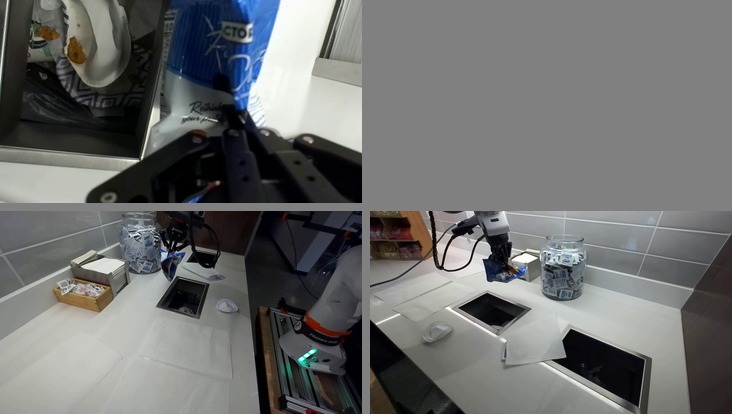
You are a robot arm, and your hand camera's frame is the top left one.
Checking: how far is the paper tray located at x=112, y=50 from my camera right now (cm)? around 39.9 cm
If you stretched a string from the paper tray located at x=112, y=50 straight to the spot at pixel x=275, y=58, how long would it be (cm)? around 23.5 cm
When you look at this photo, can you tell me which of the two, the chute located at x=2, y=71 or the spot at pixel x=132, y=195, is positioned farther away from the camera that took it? the chute located at x=2, y=71
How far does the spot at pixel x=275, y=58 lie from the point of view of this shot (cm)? around 32.7 cm
